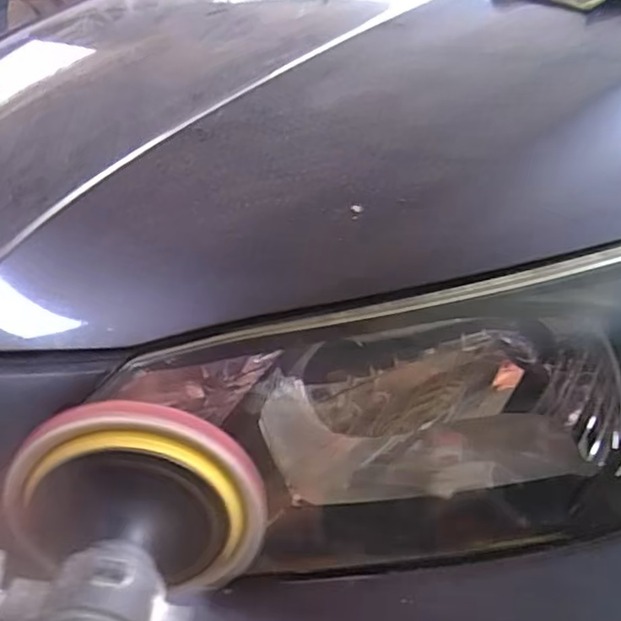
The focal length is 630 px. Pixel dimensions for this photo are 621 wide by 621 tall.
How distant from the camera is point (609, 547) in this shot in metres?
0.349

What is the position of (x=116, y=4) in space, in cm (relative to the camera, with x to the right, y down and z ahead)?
(-37.2, -58.9, 120.7)

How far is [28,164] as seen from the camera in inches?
51.36

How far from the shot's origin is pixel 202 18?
1.107 m

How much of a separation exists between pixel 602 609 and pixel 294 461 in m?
0.220

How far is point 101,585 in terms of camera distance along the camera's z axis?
0.313 meters

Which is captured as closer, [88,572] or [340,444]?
[88,572]

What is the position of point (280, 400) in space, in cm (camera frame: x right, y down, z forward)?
(-2.0, 6.3, 45.5)

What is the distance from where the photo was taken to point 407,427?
1.529 feet

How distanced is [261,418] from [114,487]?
0.121 meters

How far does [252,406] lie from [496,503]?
20.0cm

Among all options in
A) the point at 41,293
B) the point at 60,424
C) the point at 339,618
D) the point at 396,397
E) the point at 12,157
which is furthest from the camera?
the point at 12,157

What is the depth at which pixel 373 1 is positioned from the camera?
0.972 m

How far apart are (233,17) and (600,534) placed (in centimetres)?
101.6

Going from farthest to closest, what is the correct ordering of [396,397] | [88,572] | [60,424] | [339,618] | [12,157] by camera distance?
[12,157] → [396,397] → [339,618] → [60,424] → [88,572]

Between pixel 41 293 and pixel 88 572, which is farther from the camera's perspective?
pixel 41 293

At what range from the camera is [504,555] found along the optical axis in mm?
369

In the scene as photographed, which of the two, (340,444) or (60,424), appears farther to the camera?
(340,444)

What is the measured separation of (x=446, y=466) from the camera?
1.565 feet

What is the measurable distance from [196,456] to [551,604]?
0.213 meters

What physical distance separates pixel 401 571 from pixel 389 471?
9.7cm

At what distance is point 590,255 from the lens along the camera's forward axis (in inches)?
14.27

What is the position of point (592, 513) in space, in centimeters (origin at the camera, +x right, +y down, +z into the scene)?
(16.1, 11.5, 35.6)
